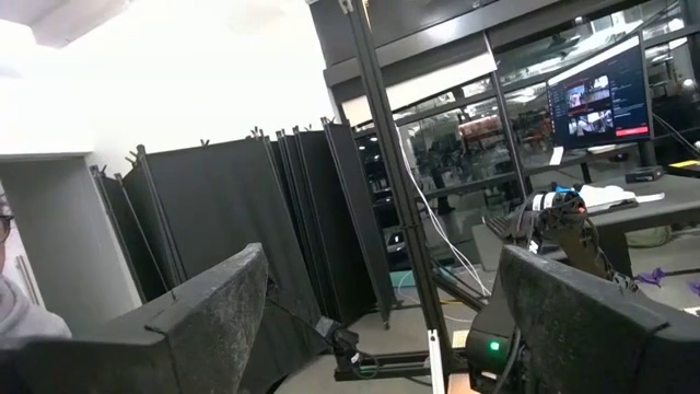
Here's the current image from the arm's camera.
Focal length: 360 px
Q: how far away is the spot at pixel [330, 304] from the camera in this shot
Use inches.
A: 112.9
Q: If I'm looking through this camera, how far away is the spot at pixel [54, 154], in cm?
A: 291.4
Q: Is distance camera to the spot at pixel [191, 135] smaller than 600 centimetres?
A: Yep
